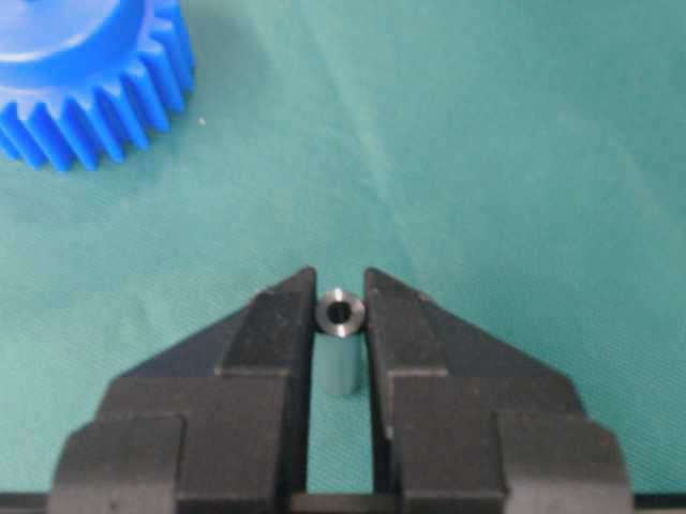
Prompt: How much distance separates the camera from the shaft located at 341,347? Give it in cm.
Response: About 14.3 cm from the camera.

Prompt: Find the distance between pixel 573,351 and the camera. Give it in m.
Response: Looks like 0.202 m.

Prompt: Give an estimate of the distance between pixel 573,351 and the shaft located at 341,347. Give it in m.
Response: Close to 0.090 m.

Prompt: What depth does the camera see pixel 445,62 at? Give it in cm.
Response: Around 24.8 cm.

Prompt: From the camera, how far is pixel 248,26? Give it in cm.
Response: Roughly 25.7 cm from the viewpoint.

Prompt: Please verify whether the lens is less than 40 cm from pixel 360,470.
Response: Yes.

